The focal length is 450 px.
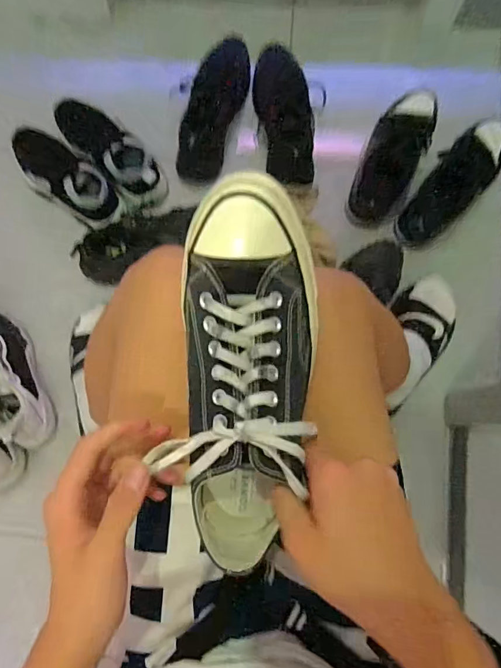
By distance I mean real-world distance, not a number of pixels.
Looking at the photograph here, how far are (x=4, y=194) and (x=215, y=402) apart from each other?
0.93m

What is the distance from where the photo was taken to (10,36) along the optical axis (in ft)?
3.50

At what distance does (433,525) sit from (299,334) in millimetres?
750

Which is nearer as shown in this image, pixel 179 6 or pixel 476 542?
pixel 476 542

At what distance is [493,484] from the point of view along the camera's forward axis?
773 mm

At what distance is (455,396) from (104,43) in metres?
1.15

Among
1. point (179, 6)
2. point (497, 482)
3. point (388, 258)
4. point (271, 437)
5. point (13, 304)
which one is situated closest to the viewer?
point (271, 437)

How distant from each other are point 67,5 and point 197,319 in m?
1.11

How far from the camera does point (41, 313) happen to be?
1.04m

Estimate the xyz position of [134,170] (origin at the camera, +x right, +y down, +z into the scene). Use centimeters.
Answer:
(-23.0, -31.6, 88.3)

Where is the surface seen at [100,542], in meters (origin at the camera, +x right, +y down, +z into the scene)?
(-0.096, 0.134, 0.269)

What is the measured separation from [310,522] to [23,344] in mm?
754

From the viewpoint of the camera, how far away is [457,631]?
276mm

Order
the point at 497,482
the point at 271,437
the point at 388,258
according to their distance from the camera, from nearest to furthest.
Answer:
the point at 271,437 → the point at 497,482 → the point at 388,258

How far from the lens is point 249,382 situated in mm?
317

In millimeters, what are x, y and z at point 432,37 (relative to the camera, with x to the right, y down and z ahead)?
(386, -633, 1064)

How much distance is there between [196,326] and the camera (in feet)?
1.11

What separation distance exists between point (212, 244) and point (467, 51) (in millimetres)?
1013

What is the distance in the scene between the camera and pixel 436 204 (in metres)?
0.92

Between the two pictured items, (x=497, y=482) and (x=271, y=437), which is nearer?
(x=271, y=437)

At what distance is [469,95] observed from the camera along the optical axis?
1023 millimetres

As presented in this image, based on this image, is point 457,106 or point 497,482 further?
point 457,106

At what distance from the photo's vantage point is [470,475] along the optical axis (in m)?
0.82
